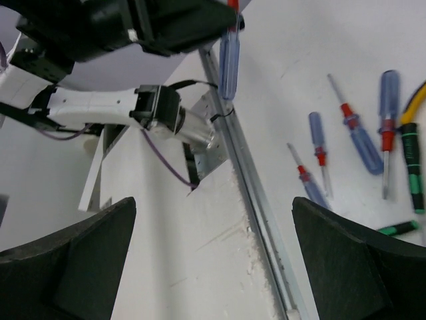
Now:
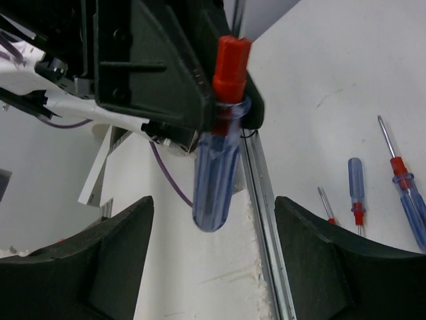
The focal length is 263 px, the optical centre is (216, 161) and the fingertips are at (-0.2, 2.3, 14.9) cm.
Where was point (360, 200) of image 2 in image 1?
[321, 145]
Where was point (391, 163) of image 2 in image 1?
[340, 109]
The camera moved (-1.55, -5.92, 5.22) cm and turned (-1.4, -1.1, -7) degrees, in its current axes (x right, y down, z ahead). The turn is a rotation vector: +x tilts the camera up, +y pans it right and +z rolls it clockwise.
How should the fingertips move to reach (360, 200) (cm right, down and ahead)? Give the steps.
Same point in image 1: (321, 145)
Lens distortion: small
With the camera's turn undone = (321, 145) rotated by (1.4, 1.1, 7) degrees = (329, 152)
Parallax in y = 152 - 200 = -48 px
Pixels from centre = 152 - 161 = -9 px
Depth = (focal length × move down - pixels from centre × move ahead) / parallax = (263 × (-5.92) - (-9) × 5.22) / (-48) = (-1556.96 - (-46.98)) / (-48) = -1509.98 / (-48) = 31.5 cm
Right of the camera ≈ 17.5 cm
Down from the camera ≈ 4.7 cm
Offset = (right, down, depth) - fingertips = (17.5, 4.7, 31.5) - (-0.2, 2.3, 14.9) = (17.7, 2.4, 16.6) cm
If I closed now, would that point be between the fingertips? no
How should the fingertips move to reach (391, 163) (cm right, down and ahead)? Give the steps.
Same point in image 1: (340, 109)
Lens distortion: small
With the camera's turn undone = (340, 109) rotated by (1.4, 1.1, 7) degrees = (353, 118)
Parallax in y = 118 - 163 = -45 px
Pixels from centre = 118 - 161 = -43 px
Depth = (focal length × move down - pixels from centre × move ahead) / parallax = (263 × (-5.92) - (-43) × 5.22) / (-45) = (-1556.96 - (-224.46)) / (-45) = -1332.5 / (-45) = 29.6 cm
Right of the camera ≈ 20.1 cm
Down from the camera ≈ 0.2 cm
Offset = (right, down, depth) - fingertips = (20.1, 0.2, 29.6) - (-0.2, 2.3, 14.9) = (20.3, -2.1, 14.7) cm
If I closed now, would that point be between the fingertips? no
